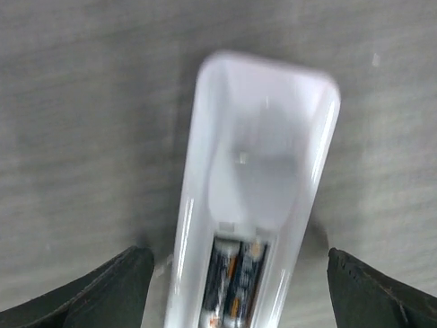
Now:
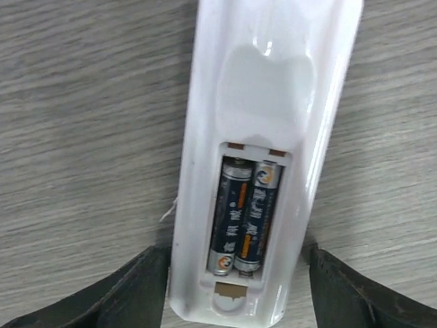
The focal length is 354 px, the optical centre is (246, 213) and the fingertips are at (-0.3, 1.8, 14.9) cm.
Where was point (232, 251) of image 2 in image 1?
[222, 314]
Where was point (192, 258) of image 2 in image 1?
[185, 317]
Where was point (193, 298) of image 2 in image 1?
out of view
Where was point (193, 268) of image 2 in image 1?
[186, 326]
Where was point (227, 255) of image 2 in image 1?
[217, 318]
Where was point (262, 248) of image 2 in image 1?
[248, 310]
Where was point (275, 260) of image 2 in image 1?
[261, 318]
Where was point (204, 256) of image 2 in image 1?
[196, 317]
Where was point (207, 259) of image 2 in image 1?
[199, 319]
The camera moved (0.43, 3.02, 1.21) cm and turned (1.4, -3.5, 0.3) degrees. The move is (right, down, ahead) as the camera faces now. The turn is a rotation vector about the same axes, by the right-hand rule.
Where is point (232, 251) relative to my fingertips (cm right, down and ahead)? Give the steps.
In image 1: (222, 314)
Lens distortion: small
Corrected for the turn = (222, 314) rotated by (-1.4, 3.5, -0.3) degrees = (244, 323)
Shift in y = 323 - 251 = 72 px
Pixels from centre = 323 - 213 = 110 px
Depth = (focal length * move down - pixels from centre * move ahead) / shift = (354 * 3.02 - 110 * 1.21) / 72 = (1069.08 - 133.1) / 72 = 935.98 / 72 = 13.0 cm
Right of the camera = (x - centre x) * depth / focal length = (232 - 246) * 13.0 / 354 = -0.5 cm
Down from the camera = (y - centre y) * depth / focal length = (251 - 213) * 13.0 / 354 = 1.4 cm
Offset = (right, down, depth) - fingertips = (-0.5, 1.4, 13.0) - (-0.3, 1.8, 14.9) = (-0.2, -0.4, -1.9) cm
Between the fingers? maybe
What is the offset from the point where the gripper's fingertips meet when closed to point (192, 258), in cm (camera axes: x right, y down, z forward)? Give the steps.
In image 1: (185, 317)
Lens distortion: small
Corrected for the turn = (185, 317) rotated by (-1.4, 3.5, -0.3) degrees = (207, 326)
Shift in y = 326 - 258 = 68 px
Pixels from centre = 326 - 213 = 113 px
Depth = (focal length * move down - pixels from centre * move ahead) / shift = (354 * 3.02 - 113 * 1.21) / 68 = (1069.08 - 136.73) / 68 = 932.35 / 68 = 13.7 cm
Right of the camera = (x - centre x) * depth / focal length = (192 - 246) * 13.7 / 354 = -2.1 cm
Down from the camera = (y - centre y) * depth / focal length = (258 - 213) * 13.7 / 354 = 1.7 cm
Offset = (right, down, depth) - fingertips = (-2.1, 1.7, 13.7) - (-0.3, 1.8, 14.9) = (-1.8, -0.1, -1.2) cm
Between the fingers? yes
